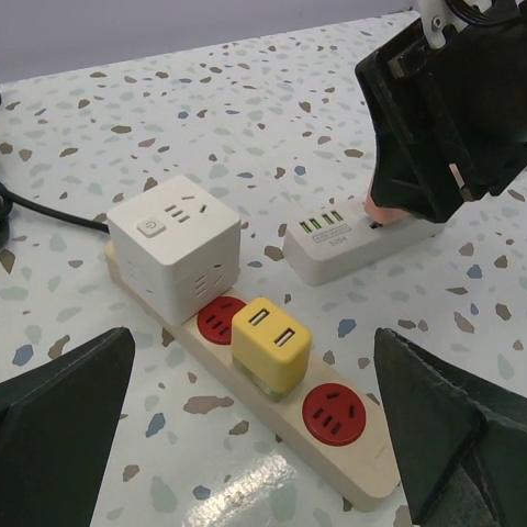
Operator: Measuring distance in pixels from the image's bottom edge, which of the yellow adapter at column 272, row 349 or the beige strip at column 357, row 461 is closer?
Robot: The beige strip.
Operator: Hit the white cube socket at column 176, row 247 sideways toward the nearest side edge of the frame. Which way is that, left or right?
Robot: Left.
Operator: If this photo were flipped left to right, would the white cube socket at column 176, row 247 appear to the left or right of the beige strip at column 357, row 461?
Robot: Right.
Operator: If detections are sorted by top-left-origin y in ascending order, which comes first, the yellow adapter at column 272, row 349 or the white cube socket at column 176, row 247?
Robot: The white cube socket.
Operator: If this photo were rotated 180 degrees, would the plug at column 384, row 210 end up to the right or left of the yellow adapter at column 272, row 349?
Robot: Left.
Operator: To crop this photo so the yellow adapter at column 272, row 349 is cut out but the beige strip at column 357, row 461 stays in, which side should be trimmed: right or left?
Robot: Left.
